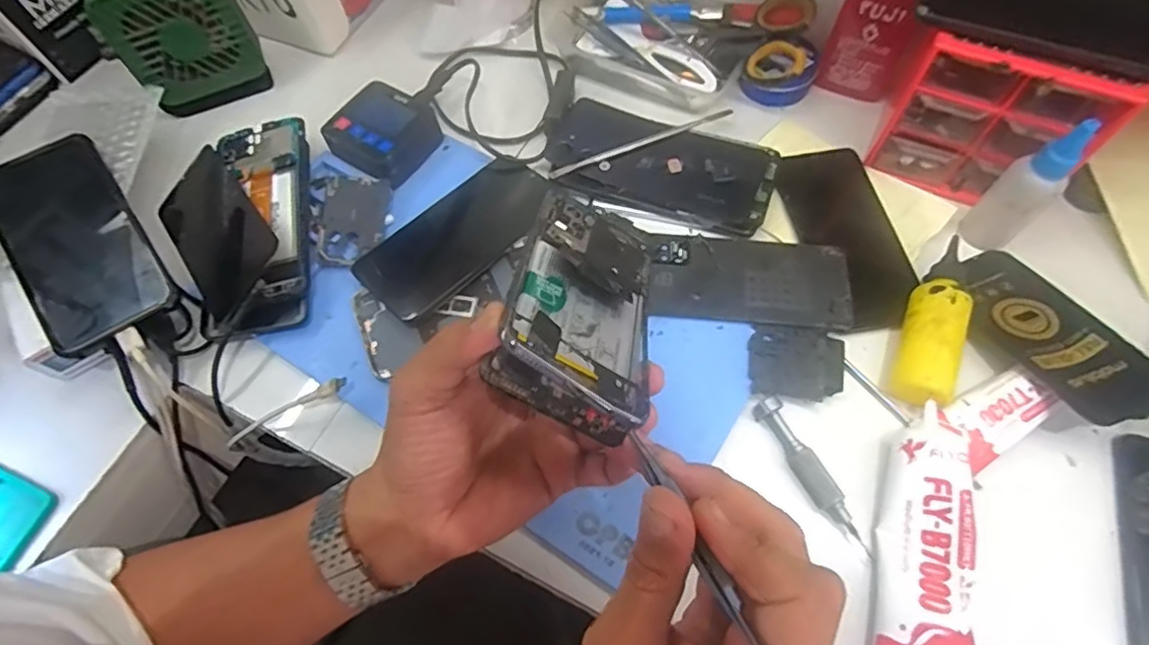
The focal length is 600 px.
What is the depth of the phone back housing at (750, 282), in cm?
43.3
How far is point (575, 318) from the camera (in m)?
0.294
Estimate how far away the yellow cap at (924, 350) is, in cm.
39.5
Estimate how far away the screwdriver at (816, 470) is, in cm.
37.1
